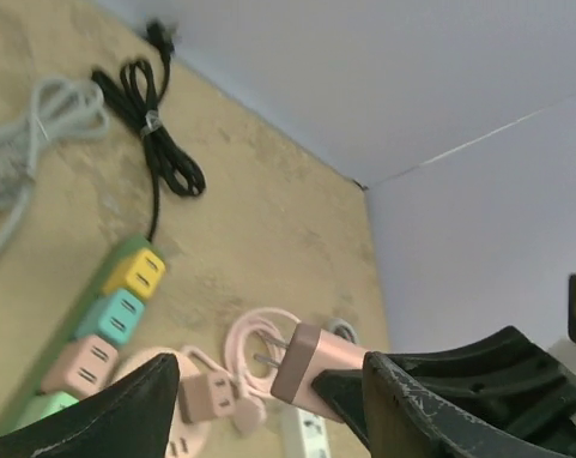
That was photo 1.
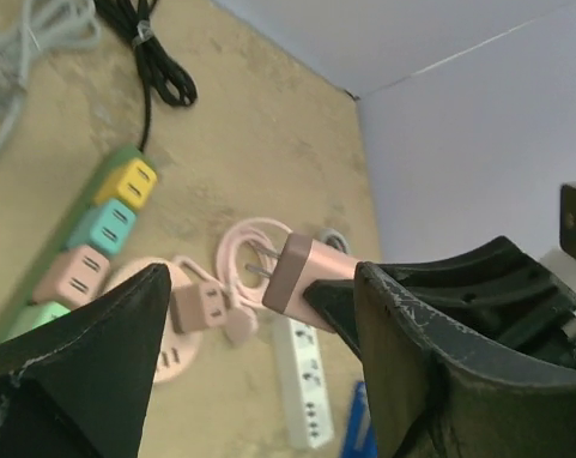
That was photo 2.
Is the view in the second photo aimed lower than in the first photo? Yes.
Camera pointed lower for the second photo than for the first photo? Yes.
